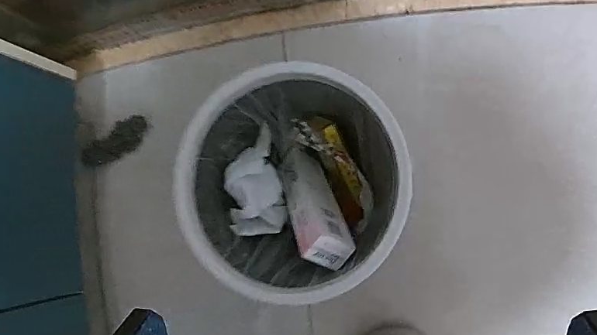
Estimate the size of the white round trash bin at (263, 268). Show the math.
Physical size ≈ 25.4 cm
Edges: (292, 61), (292, 304)
Size in the image = 304 − 61 = 243 px
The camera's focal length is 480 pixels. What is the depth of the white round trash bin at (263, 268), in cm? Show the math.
Distance = focal length × physical size ÷ size in the image = 480 × 25.4 ÷ 243 = 50.2 cm
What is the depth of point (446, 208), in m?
0.730
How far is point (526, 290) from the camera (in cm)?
71.0
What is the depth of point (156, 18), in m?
0.772
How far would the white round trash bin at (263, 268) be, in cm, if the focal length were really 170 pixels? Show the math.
Distance = focal length × physical size ÷ size in the image = 170 × 25.4 ÷ 243 = 17.8 cm
